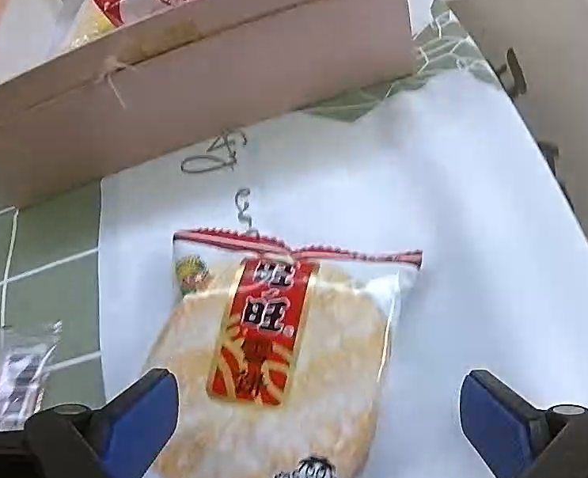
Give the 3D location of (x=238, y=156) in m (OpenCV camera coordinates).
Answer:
(-0.023, -0.034, 0.244)

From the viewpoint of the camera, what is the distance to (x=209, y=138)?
0.254 meters

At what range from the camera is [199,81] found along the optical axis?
229 millimetres

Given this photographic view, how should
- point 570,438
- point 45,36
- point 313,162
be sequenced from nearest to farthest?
point 570,438 < point 313,162 < point 45,36

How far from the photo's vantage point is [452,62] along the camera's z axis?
24.1cm

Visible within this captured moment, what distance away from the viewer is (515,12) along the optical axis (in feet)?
0.830

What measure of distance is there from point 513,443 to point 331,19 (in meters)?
0.174

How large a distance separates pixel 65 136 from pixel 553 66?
217 mm

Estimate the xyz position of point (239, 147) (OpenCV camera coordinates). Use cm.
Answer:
(-2.3, -3.8, 24.7)

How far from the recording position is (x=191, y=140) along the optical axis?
253 mm

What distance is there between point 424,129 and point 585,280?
0.286 feet

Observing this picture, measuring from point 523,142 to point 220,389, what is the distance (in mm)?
147

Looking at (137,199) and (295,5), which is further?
(137,199)

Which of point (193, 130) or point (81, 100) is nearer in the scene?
point (81, 100)

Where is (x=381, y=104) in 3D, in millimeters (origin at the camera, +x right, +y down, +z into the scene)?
(36, -56, 240)

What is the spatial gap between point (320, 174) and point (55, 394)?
0.431 ft

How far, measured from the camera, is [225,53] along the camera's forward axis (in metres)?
0.221

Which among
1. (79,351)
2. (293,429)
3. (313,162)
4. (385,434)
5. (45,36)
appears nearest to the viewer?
(293,429)

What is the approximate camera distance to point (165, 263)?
0.730 feet

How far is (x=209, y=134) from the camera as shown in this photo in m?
0.253

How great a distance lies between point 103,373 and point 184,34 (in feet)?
0.422

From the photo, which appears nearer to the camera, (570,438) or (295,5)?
(570,438)

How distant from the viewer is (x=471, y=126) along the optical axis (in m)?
0.220
